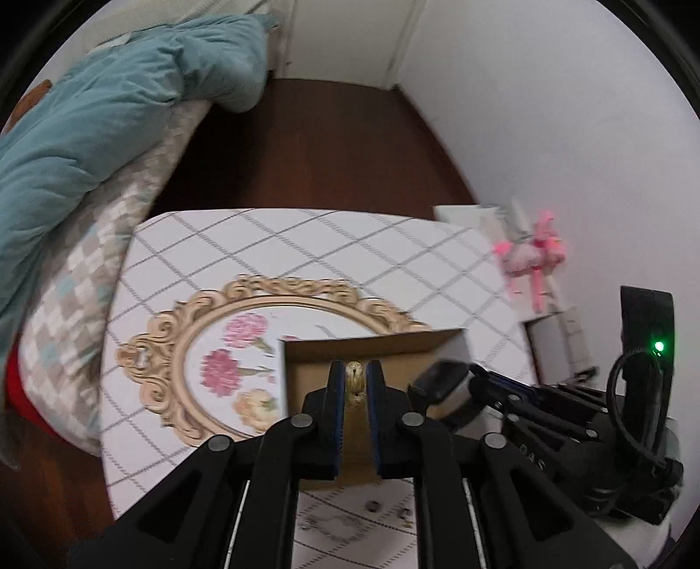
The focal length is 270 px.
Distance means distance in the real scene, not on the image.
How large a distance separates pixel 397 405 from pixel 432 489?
4.1 centimetres

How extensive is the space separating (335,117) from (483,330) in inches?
57.45

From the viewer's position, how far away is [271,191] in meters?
0.943

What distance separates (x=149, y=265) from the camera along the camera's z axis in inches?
10.43

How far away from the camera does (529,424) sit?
11.3cm

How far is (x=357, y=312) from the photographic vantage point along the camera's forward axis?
305mm

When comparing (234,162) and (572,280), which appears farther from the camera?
(234,162)

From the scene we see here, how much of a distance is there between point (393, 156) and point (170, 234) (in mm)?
1208

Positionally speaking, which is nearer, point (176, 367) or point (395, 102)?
point (176, 367)

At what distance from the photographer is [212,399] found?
0.227 m

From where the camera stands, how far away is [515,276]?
75.9cm

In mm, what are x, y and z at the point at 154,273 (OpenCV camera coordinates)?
(-244, -30, 263)

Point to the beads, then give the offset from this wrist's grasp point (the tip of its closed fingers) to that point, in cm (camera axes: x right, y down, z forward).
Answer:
(354, 377), offset (0.1, 0.4, -0.5)

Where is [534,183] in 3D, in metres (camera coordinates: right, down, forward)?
(0.642, -0.403, 0.727)

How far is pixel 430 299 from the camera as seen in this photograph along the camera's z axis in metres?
0.336

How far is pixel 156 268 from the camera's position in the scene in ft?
0.874

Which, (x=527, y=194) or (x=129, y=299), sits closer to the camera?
(x=129, y=299)

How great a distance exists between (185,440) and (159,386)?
6.2 centimetres
